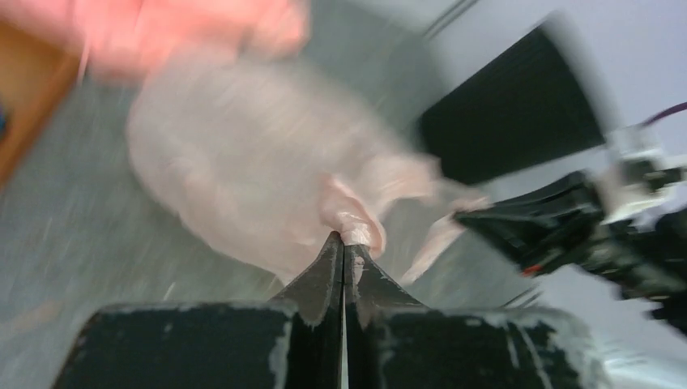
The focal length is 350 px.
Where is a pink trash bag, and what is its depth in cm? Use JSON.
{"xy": [125, 34], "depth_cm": 33.0}
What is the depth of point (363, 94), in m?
0.575
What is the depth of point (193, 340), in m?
0.031
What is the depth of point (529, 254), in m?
0.351
